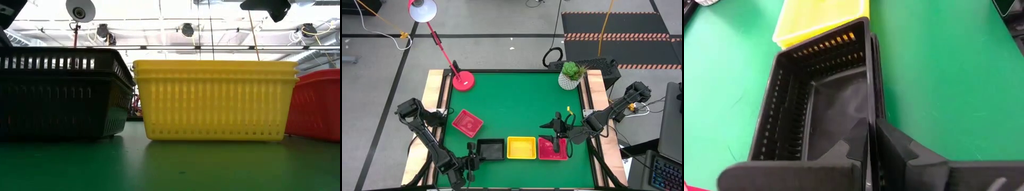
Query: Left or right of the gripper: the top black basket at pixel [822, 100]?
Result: Left.
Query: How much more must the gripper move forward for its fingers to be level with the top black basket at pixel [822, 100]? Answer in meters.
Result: 0.093 metres.
